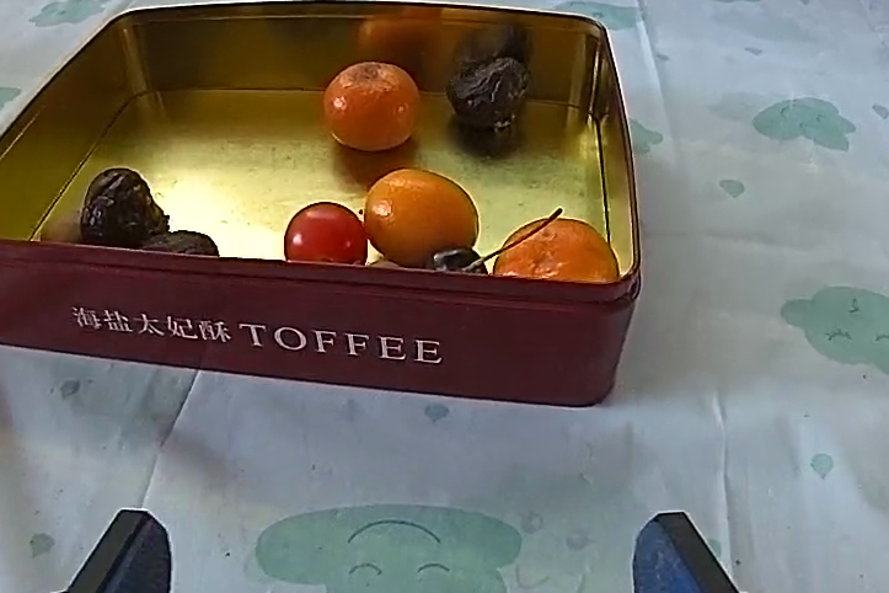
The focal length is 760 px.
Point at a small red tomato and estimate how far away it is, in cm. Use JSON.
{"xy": [326, 234], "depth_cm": 25.3}
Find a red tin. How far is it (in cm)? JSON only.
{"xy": [308, 338], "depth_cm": 22.6}
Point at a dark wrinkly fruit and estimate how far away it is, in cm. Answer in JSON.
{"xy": [488, 83], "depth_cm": 31.9}
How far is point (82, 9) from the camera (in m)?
0.470
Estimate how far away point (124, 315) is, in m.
0.233
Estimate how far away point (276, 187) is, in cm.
31.3
